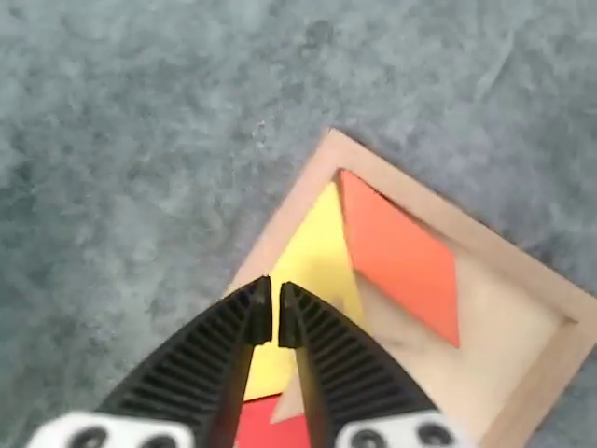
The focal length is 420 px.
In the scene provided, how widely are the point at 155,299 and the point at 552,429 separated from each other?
0.170 metres

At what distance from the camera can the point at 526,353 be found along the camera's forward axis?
0.166m

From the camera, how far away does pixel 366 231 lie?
15.3 cm

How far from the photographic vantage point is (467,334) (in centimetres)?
16.6

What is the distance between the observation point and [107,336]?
0.553 feet

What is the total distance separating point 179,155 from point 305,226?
5.7 cm

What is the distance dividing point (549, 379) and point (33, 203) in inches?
8.37

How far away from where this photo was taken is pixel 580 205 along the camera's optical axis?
0.546 ft

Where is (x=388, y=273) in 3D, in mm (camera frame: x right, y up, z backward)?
(34, -19, -154)

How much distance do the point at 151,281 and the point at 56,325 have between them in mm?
42

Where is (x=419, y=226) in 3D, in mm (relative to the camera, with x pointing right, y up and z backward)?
(47, -2, -160)

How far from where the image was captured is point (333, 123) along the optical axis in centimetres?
16.4

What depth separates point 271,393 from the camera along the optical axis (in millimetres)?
157

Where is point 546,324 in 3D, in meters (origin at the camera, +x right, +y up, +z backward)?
(0.098, -0.041, -0.166)

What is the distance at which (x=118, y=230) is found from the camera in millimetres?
167

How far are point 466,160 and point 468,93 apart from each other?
0.025 meters

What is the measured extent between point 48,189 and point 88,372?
7.4cm

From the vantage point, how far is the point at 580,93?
0.537ft
